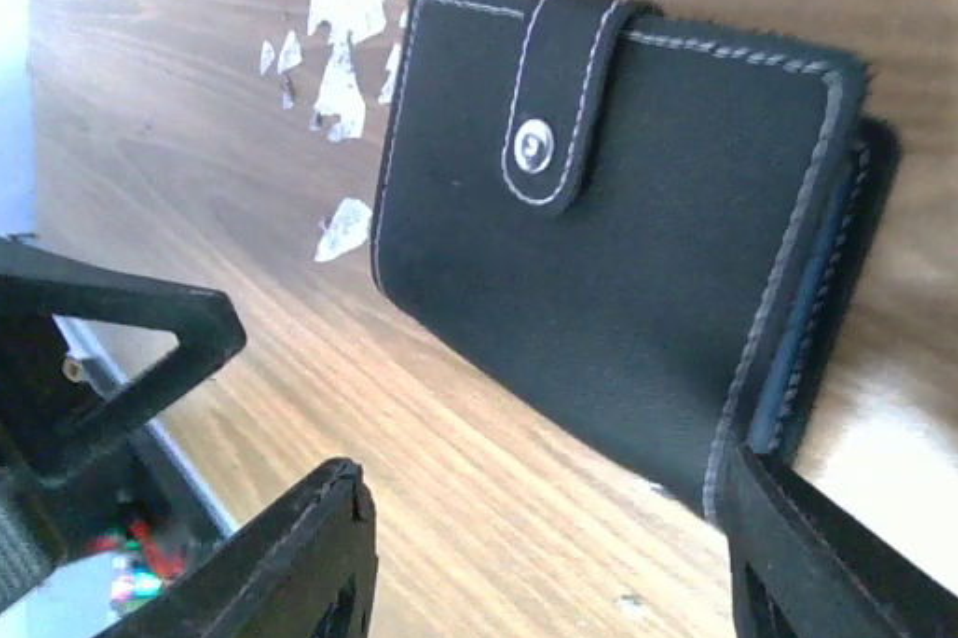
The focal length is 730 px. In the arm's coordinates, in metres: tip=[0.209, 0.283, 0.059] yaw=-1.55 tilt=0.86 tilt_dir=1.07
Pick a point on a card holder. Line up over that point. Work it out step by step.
Card holder: pixel (619, 282)
Where the gripper would land: (678, 444)
Error right in the image ≈ -0.011 m
Error up in the image ≈ 0.024 m
Image right, in the arm's axes = (cos(yaw), sin(yaw)) = (cos(-1.55), sin(-1.55)) = (0.021, -1.000)
Image up, in the arm's axes = (-sin(yaw), cos(yaw)) = (1.000, 0.021)
Move = error right × image right + error up × image up = -0.011 × (0.021, -1.000) + 0.024 × (1.000, 0.021) = (0.024, 0.012) m
Target = tip + move = (0.209, 0.283) + (0.024, 0.012) = (0.233, 0.295) m
Distance to move = √(0.024² + 0.012²) = 0.027 m
Lined up already (within 0.02 m)? 0.027 ≥ 0.02, so no
